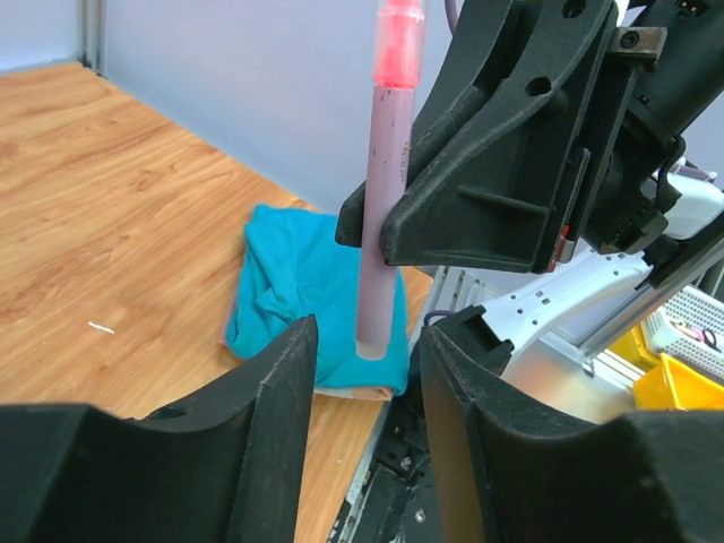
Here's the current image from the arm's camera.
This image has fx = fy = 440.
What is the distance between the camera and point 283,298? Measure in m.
0.509m
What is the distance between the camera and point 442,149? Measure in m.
0.136m
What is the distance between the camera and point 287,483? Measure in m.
0.098m
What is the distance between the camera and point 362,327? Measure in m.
0.135m
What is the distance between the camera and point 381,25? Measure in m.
0.105m
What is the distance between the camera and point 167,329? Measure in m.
0.469m
